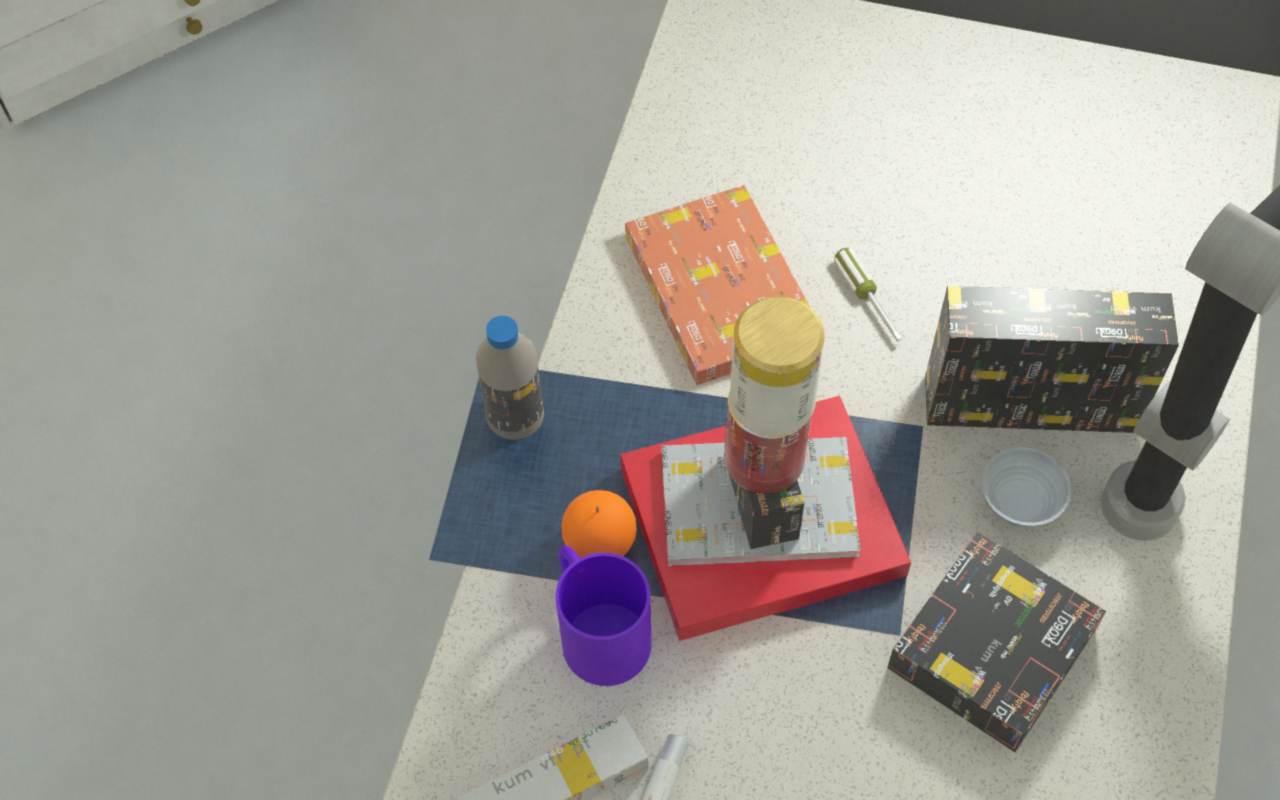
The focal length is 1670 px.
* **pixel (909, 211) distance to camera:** 1.8m
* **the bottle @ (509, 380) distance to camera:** 1.6m
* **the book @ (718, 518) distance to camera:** 1.6m
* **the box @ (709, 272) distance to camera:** 1.8m
